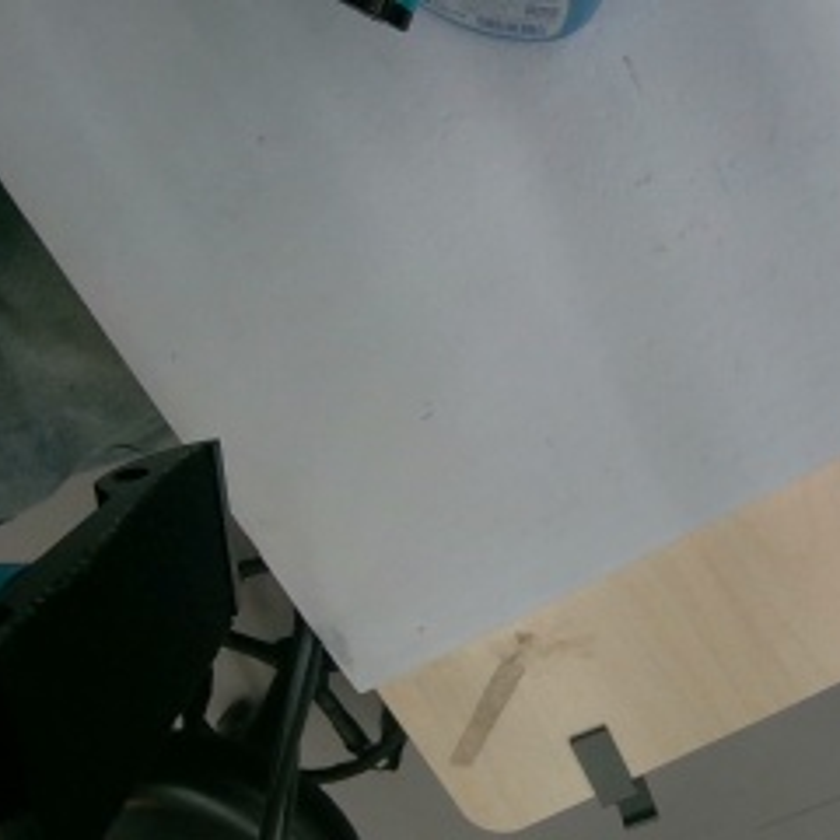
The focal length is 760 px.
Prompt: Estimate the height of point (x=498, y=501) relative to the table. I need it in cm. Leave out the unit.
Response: 1.6

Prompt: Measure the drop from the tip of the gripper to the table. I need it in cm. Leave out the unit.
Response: 22.2

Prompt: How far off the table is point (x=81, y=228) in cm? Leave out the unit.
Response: 1.5

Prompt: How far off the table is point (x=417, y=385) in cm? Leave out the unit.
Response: 1.5

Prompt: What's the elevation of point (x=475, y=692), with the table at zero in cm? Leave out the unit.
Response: 0.0

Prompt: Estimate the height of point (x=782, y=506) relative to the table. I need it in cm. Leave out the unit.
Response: 0.0

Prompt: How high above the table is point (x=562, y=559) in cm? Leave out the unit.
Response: 1.6

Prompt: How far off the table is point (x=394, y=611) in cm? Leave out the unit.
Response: 1.7

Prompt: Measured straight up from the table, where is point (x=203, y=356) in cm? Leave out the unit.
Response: 1.6

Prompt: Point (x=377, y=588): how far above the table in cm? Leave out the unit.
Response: 1.7

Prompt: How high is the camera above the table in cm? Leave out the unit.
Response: 32.8

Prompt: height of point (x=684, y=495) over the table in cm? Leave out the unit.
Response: 1.5

